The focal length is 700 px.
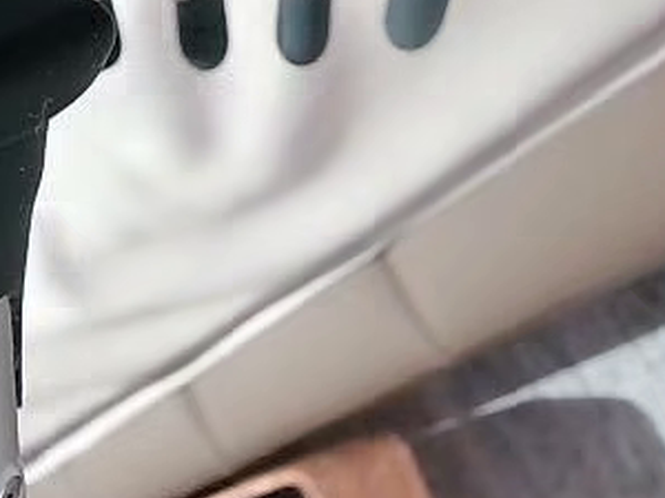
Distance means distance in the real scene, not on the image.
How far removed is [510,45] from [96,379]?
1.199 ft

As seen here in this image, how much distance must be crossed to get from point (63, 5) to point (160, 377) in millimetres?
515

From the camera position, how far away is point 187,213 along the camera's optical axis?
0.378 metres

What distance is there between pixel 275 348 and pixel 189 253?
127 mm

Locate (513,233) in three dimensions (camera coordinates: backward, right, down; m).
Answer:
(-0.411, 0.098, -0.009)

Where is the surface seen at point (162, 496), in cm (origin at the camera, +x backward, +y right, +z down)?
(-60.6, -14.8, 21.9)

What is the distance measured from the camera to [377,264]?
0.449m

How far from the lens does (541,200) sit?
39.9 centimetres

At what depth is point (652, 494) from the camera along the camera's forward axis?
605 millimetres

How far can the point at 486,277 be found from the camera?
42.7cm

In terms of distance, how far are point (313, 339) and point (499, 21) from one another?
0.251m

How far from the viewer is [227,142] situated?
0.343 m

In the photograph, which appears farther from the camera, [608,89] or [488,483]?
[488,483]

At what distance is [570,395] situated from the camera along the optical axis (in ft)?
2.075

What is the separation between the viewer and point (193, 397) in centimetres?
55.5

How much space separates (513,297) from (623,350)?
0.226m

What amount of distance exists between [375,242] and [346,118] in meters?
0.110

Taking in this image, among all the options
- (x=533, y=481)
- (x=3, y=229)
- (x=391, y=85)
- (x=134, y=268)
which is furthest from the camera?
(x=533, y=481)

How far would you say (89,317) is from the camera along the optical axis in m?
0.444

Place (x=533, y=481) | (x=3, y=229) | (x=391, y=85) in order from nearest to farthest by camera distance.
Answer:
1. (x=3, y=229)
2. (x=391, y=85)
3. (x=533, y=481)

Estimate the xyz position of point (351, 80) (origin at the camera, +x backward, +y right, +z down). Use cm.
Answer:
(-32.1, 0.9, -7.7)

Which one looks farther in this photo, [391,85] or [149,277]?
[149,277]
